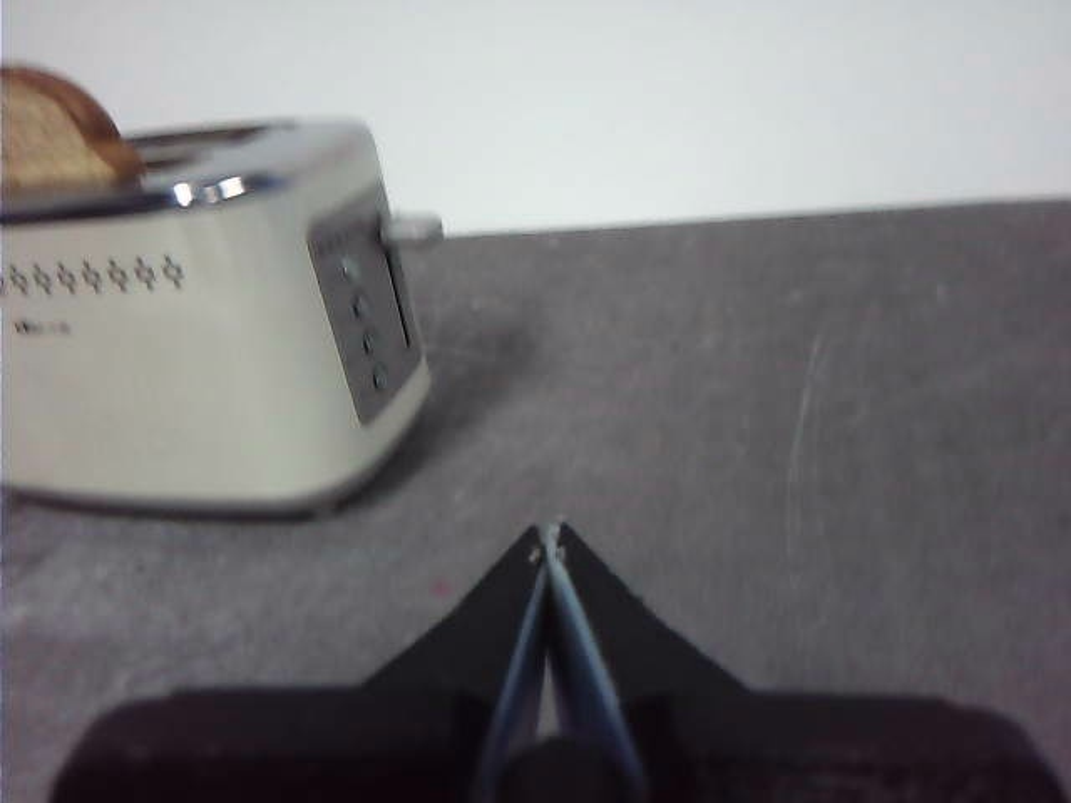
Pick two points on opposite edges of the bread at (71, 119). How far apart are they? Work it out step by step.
Actual span ≈ 4.4 cm
Endpoints: (71, 82), (71, 184)
Apparent span = 184 - 82 = 102 px
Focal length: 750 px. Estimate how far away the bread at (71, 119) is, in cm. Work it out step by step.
Depth = focal length * actual span / apparent span = 750 * 4.4 / 102 = 32.4 cm
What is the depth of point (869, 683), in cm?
27.6
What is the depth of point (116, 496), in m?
0.404
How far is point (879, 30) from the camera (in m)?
0.655
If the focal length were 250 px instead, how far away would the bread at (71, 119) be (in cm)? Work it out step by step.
Depth = focal length * actual span / apparent span = 250 * 4.4 / 102 = 10.8 cm
